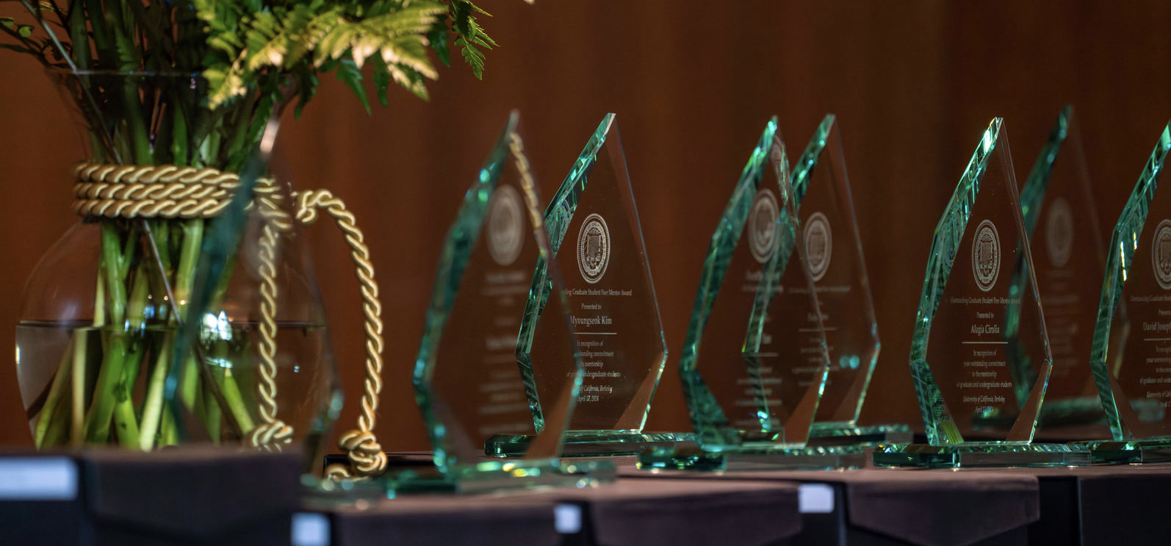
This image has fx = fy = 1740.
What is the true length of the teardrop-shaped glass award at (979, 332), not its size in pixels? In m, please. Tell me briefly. Best guess, 0.253 meters.
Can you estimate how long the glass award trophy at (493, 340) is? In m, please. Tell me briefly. Looks like 0.218 meters.
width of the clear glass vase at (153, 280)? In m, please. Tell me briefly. Close to 0.216 meters.
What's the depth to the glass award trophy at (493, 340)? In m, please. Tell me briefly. 1.016 meters.
